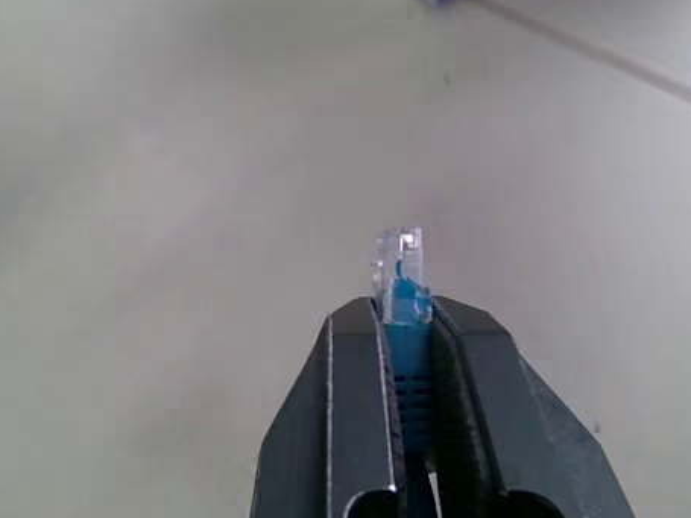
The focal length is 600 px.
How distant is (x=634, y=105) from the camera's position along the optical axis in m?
0.171

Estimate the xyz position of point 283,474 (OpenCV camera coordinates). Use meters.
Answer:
(-0.007, 0.023, 0.063)

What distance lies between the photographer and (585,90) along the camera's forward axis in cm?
17.5

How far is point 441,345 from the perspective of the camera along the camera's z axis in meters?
0.079

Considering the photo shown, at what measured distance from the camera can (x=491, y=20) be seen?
19.4cm

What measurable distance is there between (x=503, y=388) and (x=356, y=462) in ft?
0.065

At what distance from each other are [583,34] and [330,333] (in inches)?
6.01

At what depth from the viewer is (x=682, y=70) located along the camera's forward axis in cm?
17.7

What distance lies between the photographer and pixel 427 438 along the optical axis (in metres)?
0.079

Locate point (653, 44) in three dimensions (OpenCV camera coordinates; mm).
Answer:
(90, -62, 183)

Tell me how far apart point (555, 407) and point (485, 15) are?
0.159m

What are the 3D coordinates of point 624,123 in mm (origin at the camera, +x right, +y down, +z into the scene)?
(75, -36, 168)

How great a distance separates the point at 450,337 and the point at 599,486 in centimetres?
2.4

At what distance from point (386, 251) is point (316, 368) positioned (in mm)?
32

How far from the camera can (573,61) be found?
7.14 inches

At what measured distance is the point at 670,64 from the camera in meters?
0.178

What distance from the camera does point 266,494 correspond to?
0.203 ft

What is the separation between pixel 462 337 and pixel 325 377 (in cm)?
1.8
